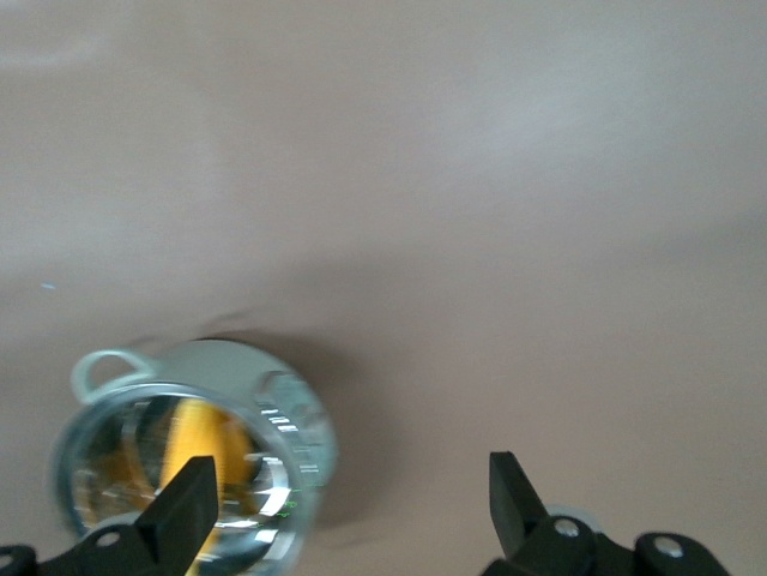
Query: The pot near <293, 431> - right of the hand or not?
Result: no
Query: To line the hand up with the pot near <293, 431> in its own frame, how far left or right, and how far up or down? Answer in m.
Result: 0.075 to the left and 0.104 down
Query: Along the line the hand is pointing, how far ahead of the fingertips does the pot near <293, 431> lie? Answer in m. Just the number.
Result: 0.262
